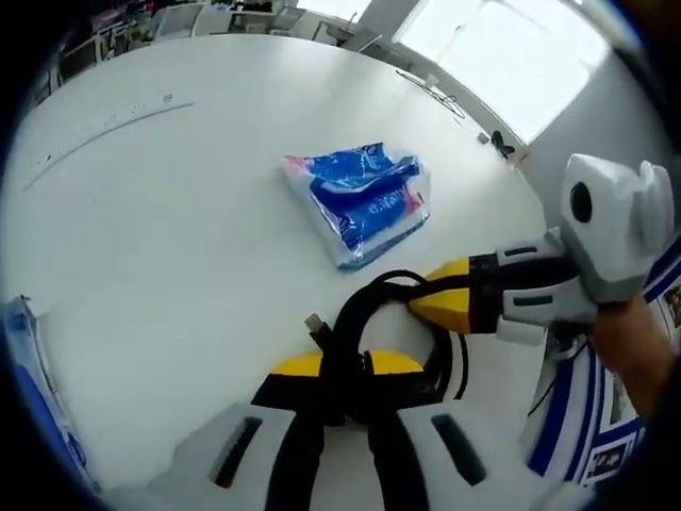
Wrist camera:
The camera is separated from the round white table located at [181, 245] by 11.4 cm.
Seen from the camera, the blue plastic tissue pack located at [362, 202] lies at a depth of 17.4 cm.
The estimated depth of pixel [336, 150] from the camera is 22.6 cm.
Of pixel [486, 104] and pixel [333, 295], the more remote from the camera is pixel [486, 104].
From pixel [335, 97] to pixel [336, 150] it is 16.8 cm.
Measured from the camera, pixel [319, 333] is 12.1 cm away.
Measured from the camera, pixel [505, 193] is 50.5 cm away.
